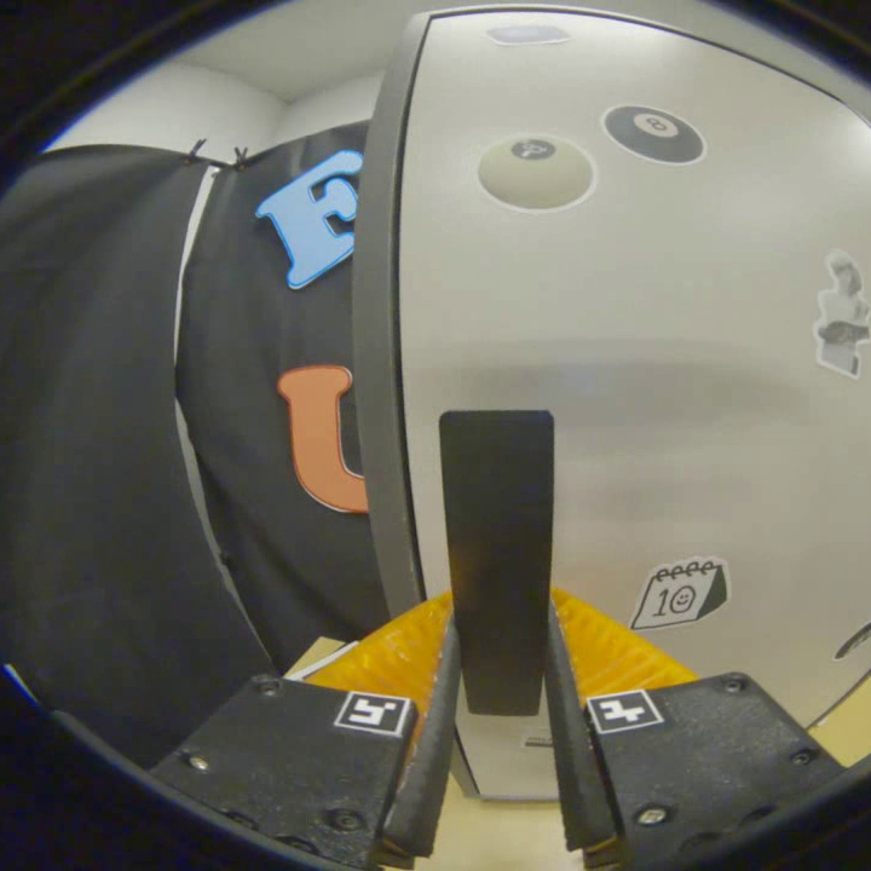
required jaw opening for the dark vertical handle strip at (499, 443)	0.030 m
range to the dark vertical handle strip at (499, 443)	0.105 m
